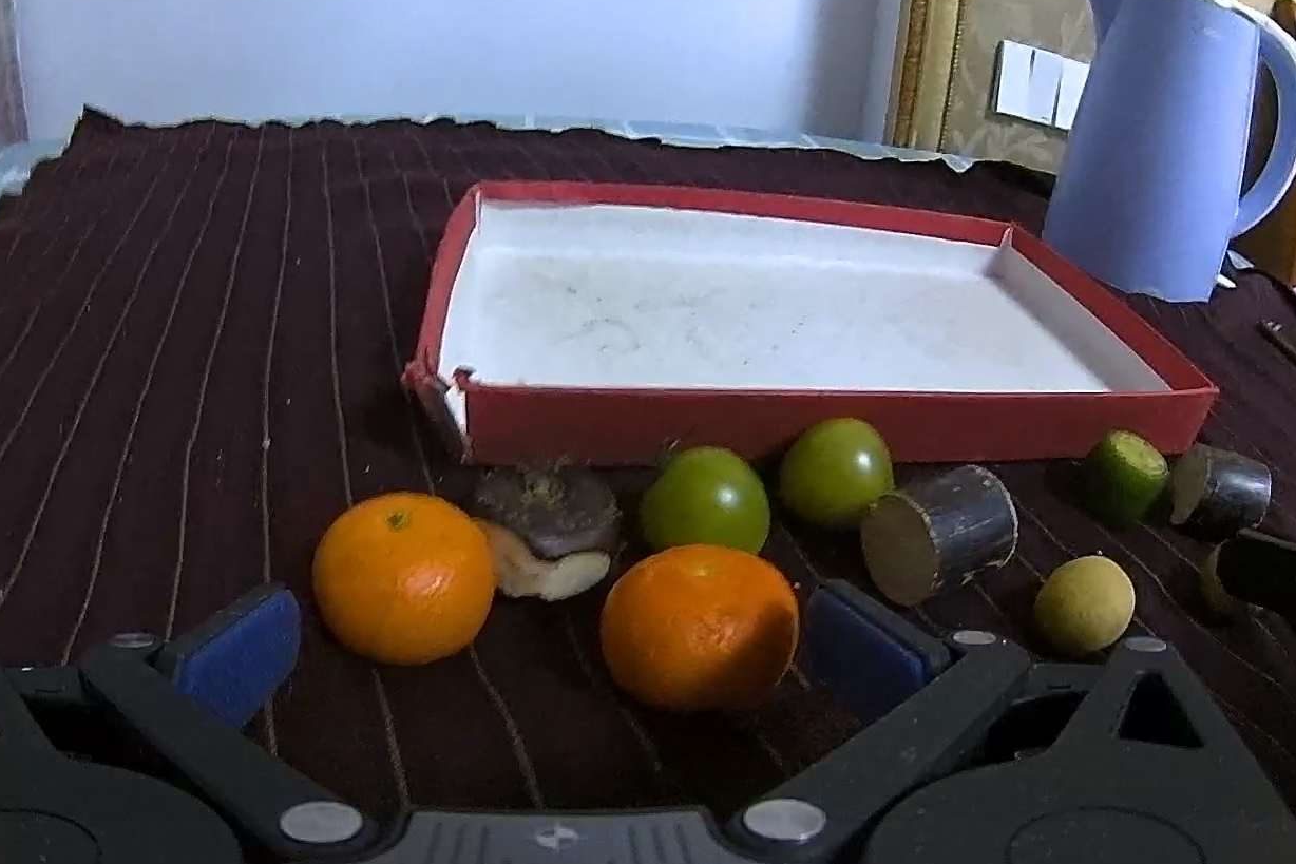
If you stood in front of the camera looking at it, would the yellow-green fruit at (1087,605) be on your right?
A. yes
B. no
B. no
In a horizontally flipped copy of this photo, which side of the orange at (401,572) would the yellow-green fruit at (1087,605) be on: right or left?
A. left
B. right
A. left
